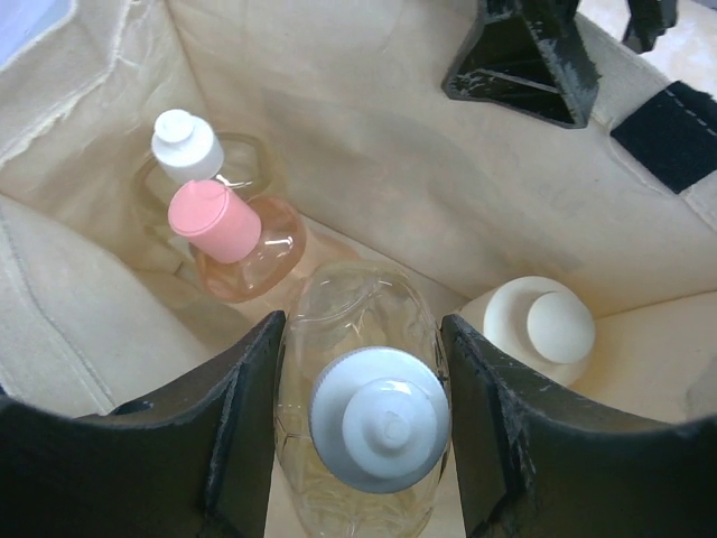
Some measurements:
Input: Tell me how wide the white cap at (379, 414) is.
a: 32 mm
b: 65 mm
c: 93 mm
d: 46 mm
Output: a
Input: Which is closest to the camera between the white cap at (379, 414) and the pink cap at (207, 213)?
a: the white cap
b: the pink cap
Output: a
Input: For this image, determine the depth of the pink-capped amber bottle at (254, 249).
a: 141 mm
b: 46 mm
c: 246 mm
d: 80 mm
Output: c
